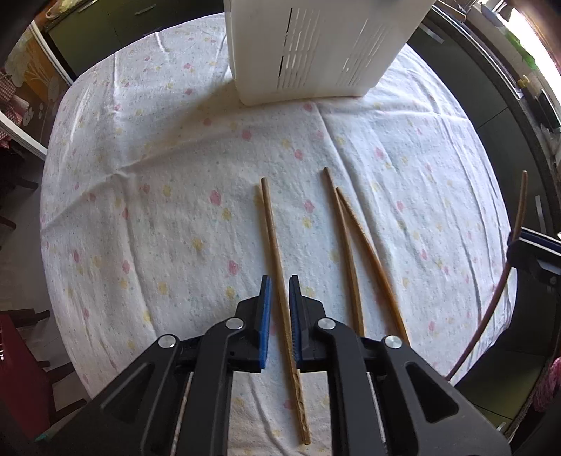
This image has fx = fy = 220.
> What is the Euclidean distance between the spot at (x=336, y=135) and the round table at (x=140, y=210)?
16.9cm
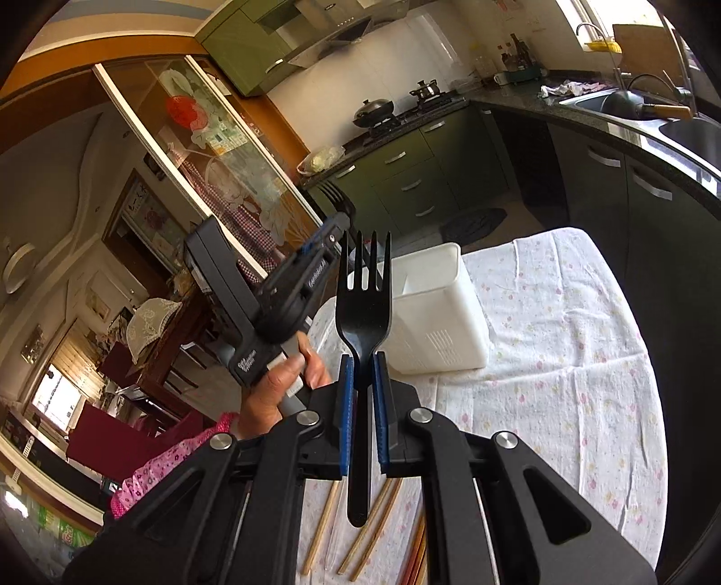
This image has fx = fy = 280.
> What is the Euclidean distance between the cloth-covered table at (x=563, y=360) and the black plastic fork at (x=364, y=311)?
28.0cm
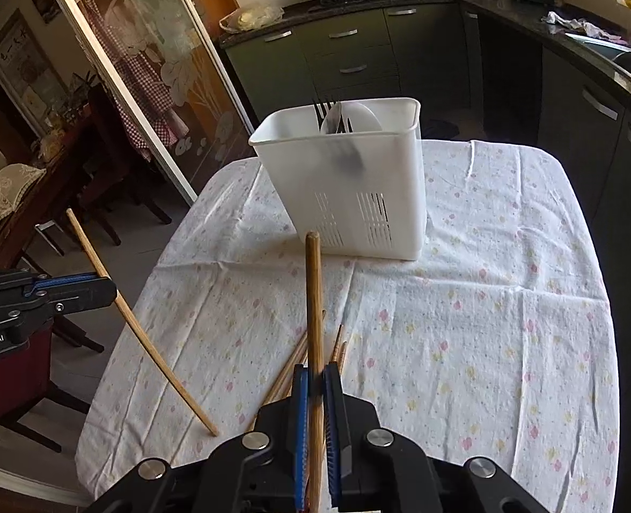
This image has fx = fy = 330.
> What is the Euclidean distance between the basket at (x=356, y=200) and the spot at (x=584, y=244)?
26.7cm
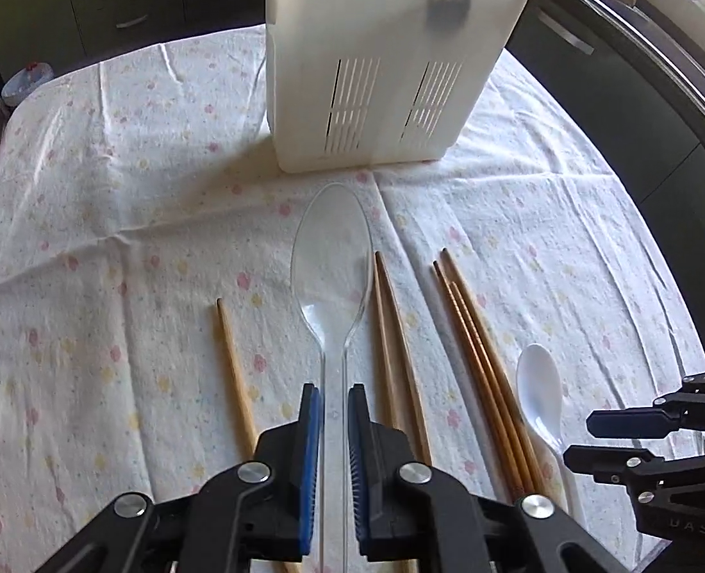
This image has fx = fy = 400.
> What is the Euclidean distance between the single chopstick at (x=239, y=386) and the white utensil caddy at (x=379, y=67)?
18.9cm
